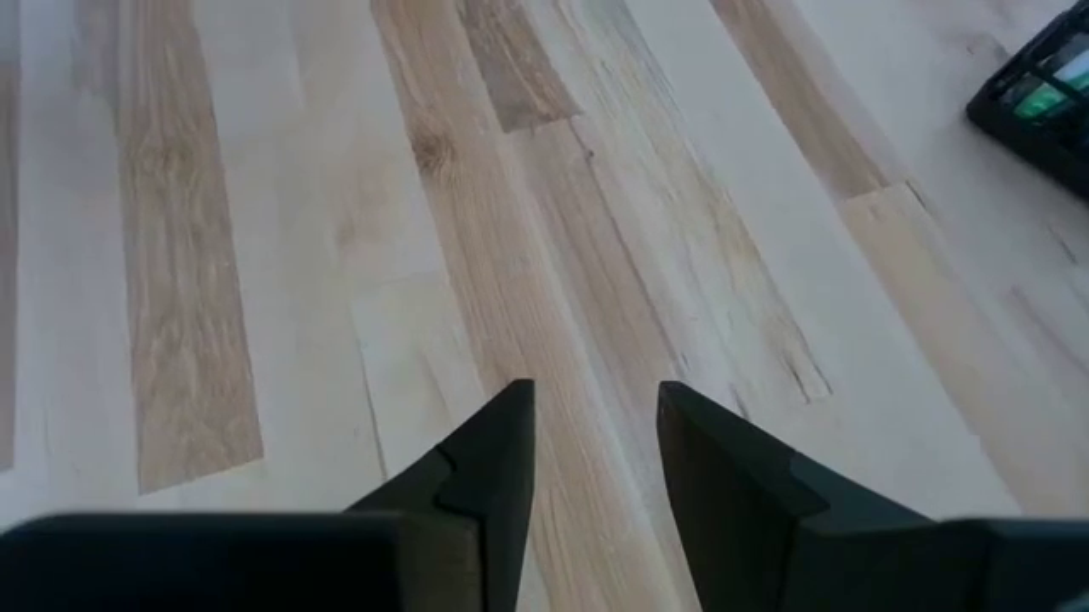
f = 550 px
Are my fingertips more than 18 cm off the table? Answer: no
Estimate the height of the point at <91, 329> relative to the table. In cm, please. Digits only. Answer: 0.0
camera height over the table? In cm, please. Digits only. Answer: 21.6
